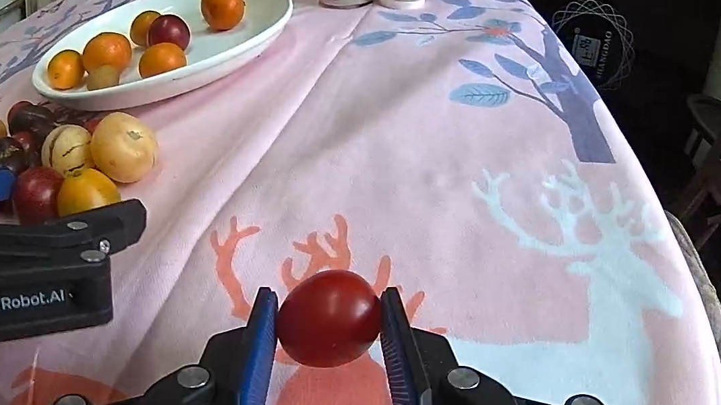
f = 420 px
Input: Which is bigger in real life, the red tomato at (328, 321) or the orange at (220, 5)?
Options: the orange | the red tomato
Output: the orange
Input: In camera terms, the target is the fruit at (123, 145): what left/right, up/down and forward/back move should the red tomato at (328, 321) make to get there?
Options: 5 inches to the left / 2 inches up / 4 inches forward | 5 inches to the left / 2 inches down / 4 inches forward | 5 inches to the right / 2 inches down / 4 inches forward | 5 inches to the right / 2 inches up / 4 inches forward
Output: 5 inches to the left / 2 inches up / 4 inches forward
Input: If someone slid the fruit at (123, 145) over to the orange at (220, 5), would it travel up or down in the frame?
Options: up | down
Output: up
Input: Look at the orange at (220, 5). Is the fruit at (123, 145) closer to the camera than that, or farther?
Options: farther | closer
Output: closer
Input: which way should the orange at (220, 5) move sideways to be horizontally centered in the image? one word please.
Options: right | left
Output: right
